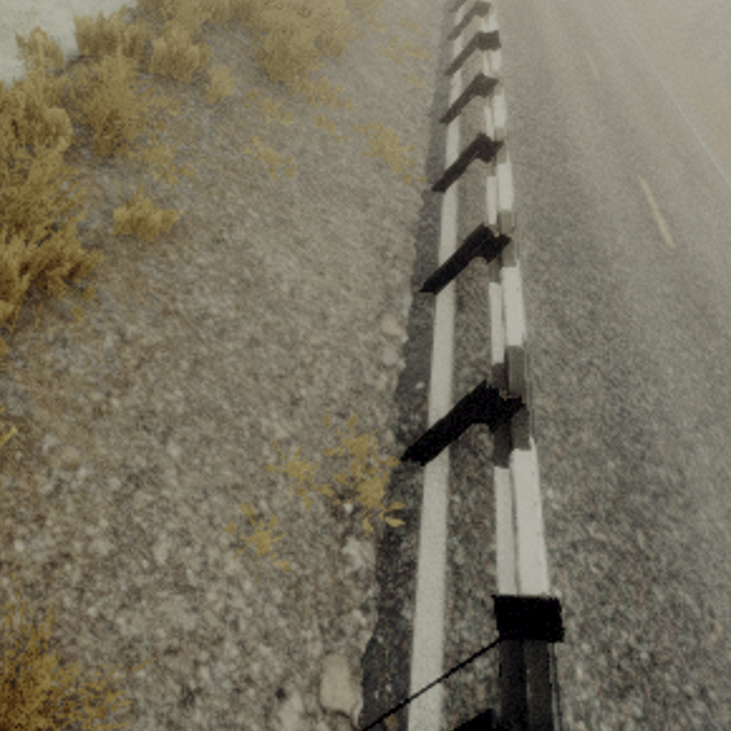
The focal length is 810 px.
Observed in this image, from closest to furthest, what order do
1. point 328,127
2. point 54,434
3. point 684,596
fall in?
point 54,434 < point 684,596 < point 328,127

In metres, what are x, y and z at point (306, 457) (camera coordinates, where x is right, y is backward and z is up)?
(-0.38, -5.13, -0.51)

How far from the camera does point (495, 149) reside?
27.3ft

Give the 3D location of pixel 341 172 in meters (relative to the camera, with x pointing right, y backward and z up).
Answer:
(-0.24, -7.87, 1.94)

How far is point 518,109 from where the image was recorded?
40.5ft

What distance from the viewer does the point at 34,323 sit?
173 inches

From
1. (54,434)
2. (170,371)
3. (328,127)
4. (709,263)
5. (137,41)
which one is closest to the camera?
(54,434)

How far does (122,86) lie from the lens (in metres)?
5.57

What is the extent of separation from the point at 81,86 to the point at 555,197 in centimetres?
636

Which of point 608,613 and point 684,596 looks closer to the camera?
point 608,613

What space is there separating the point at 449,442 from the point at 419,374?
97cm

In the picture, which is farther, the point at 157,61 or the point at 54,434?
the point at 157,61

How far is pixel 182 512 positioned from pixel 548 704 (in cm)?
185

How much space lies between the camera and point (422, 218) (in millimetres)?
8188

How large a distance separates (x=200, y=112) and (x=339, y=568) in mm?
4242

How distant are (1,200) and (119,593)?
7.81 ft

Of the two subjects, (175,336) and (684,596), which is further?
(684,596)

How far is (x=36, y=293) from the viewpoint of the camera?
4.53 meters

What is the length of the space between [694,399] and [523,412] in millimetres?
4054

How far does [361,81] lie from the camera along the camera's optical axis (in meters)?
9.87

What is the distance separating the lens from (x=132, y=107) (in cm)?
566

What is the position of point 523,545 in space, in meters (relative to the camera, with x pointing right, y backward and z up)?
(0.76, -4.46, -0.84)

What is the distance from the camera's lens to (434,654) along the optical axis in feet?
15.1
